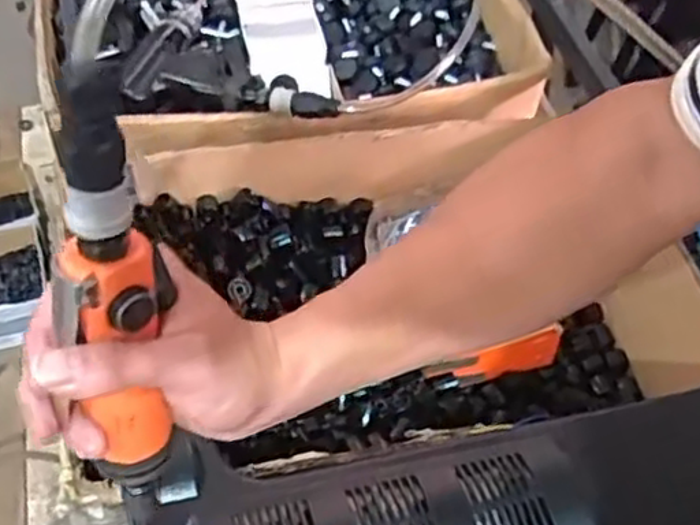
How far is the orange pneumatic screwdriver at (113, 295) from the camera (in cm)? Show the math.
Opposite edges: (100, 60), (127, 482)
True size parallel to the image plane ≈ 17.6 cm
Apparent size = √((127 - 100)² + (482 - 60)²) = 423 px
Focal length ≈ 850 px
Depth = focal length × true size / apparent size = 850 × 17.6 / 423 = 35.4 cm
